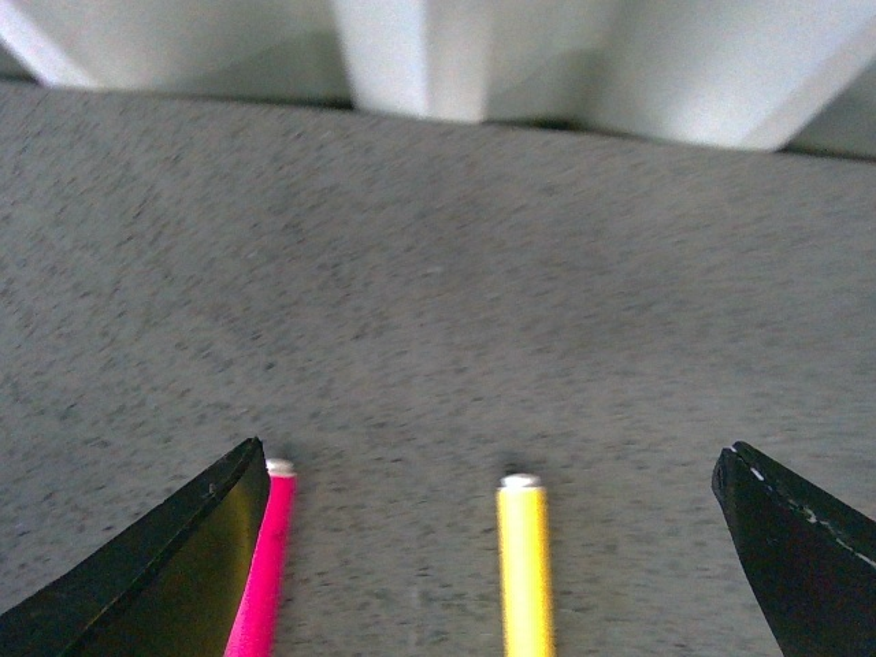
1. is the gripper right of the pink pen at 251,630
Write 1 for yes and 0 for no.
1
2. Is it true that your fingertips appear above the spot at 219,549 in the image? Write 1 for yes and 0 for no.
1
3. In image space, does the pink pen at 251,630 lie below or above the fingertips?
below
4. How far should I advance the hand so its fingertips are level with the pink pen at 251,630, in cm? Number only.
3.6
